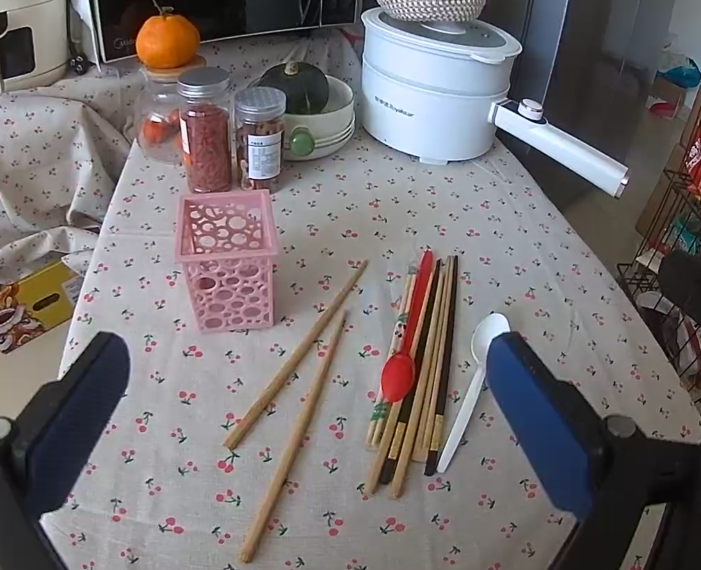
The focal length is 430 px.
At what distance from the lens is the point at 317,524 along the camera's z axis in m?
0.26

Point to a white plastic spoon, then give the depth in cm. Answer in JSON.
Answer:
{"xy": [471, 388], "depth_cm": 33.8}

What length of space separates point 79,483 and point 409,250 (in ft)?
1.27

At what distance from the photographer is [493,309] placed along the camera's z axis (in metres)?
0.42

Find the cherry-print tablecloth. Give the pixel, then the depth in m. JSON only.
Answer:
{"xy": [325, 530], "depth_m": 0.261}

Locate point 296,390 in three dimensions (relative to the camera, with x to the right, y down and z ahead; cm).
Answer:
(-4.2, 8.5, 33.7)

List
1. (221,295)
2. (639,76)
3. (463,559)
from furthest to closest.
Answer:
1. (639,76)
2. (221,295)
3. (463,559)

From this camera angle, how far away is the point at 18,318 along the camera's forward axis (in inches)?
22.89

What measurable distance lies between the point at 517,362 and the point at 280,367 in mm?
273

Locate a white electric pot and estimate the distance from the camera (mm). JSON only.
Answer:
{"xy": [437, 85], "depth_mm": 484}

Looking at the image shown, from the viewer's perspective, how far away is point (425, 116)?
0.52 m

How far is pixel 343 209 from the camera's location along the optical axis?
0.50m

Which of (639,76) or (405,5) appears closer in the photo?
(405,5)

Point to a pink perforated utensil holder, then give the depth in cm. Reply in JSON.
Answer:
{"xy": [229, 259], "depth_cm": 29.4}

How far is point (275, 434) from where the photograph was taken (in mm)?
308

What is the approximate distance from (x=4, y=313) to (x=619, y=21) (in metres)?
1.31

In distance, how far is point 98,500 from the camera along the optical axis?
0.793 feet

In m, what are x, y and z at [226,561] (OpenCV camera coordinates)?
(-0.075, 0.189, 0.234)

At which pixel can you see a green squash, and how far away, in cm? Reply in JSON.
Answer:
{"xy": [318, 106], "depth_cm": 52.8}

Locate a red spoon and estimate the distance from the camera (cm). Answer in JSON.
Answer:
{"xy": [405, 342], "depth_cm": 37.2}

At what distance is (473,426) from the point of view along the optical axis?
0.33m

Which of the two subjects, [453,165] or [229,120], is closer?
[229,120]

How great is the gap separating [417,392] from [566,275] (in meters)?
0.25
